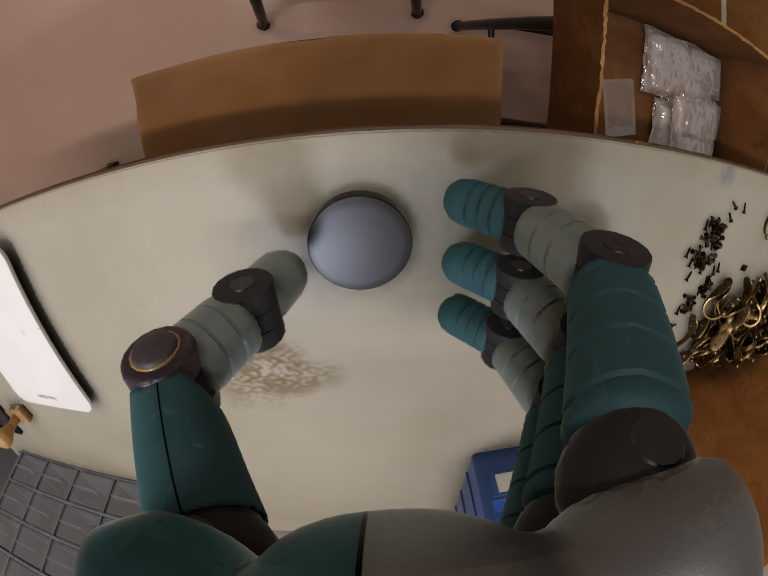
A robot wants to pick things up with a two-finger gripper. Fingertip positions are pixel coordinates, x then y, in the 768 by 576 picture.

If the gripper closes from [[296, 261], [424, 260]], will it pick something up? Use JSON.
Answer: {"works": true}

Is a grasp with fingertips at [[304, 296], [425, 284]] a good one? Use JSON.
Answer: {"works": false, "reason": "slips"}

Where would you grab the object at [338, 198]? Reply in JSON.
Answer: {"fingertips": [[293, 239], [426, 238]]}

